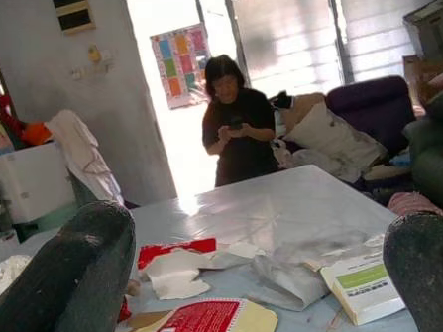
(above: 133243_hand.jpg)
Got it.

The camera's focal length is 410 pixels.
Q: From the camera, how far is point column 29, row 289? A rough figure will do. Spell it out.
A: Six centimetres.
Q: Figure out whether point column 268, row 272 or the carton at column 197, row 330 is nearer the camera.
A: The carton at column 197, row 330.
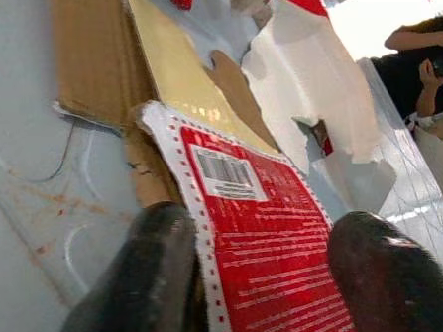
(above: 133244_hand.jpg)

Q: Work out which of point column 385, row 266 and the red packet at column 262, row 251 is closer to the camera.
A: Point column 385, row 266.
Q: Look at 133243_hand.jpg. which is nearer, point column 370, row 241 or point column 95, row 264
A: Point column 95, row 264.
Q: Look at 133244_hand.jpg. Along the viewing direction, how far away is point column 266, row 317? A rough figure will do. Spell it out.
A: Eleven centimetres.
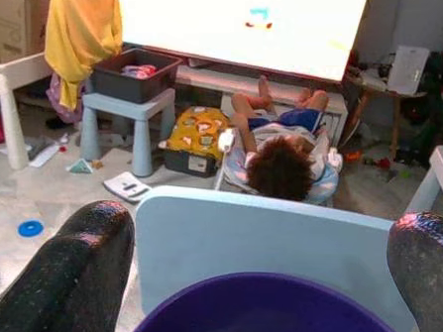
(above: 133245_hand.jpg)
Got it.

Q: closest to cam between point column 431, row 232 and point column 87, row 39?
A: Point column 431, row 232.
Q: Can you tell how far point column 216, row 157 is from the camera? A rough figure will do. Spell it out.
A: One hundred fifty-four centimetres.
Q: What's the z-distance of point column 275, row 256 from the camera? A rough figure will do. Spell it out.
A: Forty-seven centimetres.
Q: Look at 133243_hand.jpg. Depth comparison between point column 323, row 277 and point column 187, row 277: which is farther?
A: Point column 187, row 277.
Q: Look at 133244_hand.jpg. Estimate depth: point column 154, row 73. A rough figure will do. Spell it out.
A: Thirteen centimetres.
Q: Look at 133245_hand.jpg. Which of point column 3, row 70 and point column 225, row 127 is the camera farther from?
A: Point column 225, row 127.
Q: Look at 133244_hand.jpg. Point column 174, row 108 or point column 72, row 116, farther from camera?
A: Point column 174, row 108.
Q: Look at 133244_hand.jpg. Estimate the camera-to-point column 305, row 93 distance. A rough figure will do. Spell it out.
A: Twenty-six centimetres.
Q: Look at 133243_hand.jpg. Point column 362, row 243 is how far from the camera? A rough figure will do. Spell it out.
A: Forty-seven centimetres.
